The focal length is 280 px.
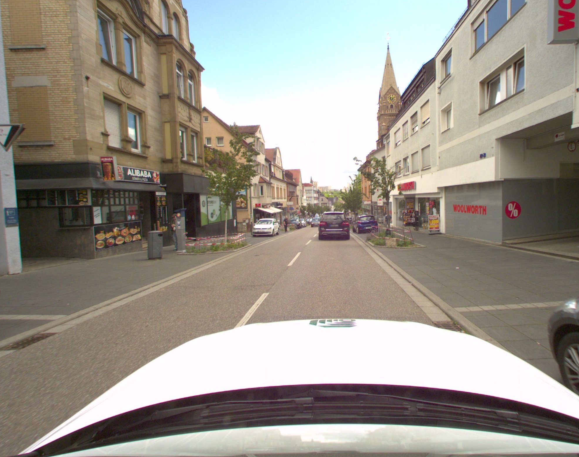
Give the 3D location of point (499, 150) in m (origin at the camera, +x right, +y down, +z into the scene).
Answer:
(8.08, -2.94, 9.72)

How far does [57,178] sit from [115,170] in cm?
192

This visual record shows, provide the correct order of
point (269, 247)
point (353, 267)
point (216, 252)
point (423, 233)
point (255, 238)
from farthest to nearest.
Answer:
1. point (255, 238)
2. point (423, 233)
3. point (269, 247)
4. point (216, 252)
5. point (353, 267)

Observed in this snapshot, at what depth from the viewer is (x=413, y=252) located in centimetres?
1007

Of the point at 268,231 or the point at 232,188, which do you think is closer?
the point at 232,188

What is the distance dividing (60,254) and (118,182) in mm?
3232

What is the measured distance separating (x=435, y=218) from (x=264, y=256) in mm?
11231

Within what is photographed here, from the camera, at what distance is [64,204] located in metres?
11.7

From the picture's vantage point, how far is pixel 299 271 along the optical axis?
25.2 ft

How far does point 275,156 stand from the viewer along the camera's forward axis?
47996 millimetres

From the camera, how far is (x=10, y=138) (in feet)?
27.3

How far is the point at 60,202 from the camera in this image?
38.1 ft

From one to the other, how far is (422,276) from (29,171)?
13886 mm

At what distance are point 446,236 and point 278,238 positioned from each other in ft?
36.7

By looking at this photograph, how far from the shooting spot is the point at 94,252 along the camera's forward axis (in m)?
11.7

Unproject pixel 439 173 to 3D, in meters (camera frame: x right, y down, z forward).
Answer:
(8.77, -3.16, 15.28)

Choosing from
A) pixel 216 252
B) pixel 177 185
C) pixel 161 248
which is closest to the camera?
pixel 161 248

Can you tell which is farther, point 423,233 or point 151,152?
point 423,233

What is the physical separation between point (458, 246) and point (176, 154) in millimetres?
14516

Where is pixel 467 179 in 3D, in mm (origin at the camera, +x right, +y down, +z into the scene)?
(8296, -2209, 12028)

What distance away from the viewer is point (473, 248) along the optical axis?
9677 millimetres

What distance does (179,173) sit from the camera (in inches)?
631

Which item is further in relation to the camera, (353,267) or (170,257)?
(170,257)
